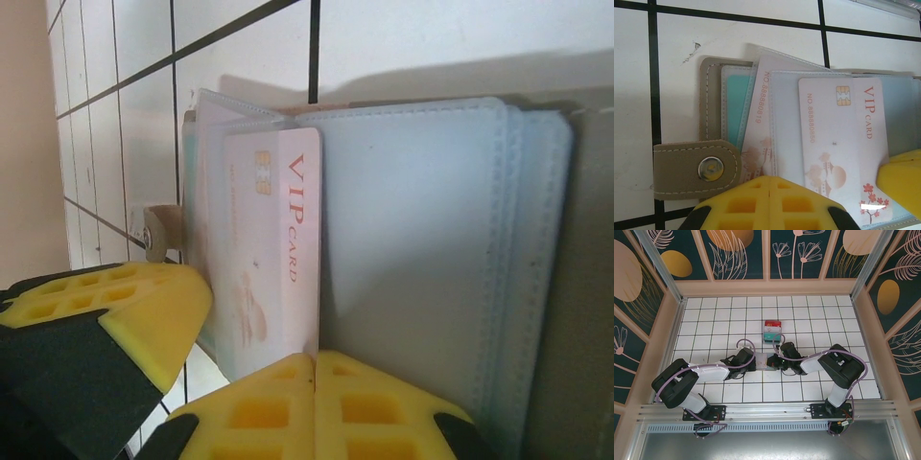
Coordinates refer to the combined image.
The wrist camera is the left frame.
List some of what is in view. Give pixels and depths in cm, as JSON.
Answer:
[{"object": "pink VIP card", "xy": [274, 240], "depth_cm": 10.1}]

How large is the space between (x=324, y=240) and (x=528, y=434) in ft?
0.171

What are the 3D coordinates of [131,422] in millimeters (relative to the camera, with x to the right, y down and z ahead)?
(-58, 63, 125)

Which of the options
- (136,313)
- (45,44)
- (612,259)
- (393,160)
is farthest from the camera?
(45,44)

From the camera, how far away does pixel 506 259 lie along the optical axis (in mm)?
58

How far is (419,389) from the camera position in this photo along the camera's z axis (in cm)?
7.0

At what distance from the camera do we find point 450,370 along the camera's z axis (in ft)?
0.223

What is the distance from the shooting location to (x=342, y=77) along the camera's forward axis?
0.093m

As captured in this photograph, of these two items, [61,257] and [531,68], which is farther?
[61,257]

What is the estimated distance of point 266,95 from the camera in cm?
11.8

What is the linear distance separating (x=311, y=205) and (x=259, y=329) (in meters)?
0.045

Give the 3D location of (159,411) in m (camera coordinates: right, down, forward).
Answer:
(-0.099, 0.119, 0.251)

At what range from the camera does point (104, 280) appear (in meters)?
0.142

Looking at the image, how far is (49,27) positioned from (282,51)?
49.5cm

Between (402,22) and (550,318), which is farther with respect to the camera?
(402,22)

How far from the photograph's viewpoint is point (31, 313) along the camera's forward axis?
0.403ft

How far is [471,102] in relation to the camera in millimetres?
60
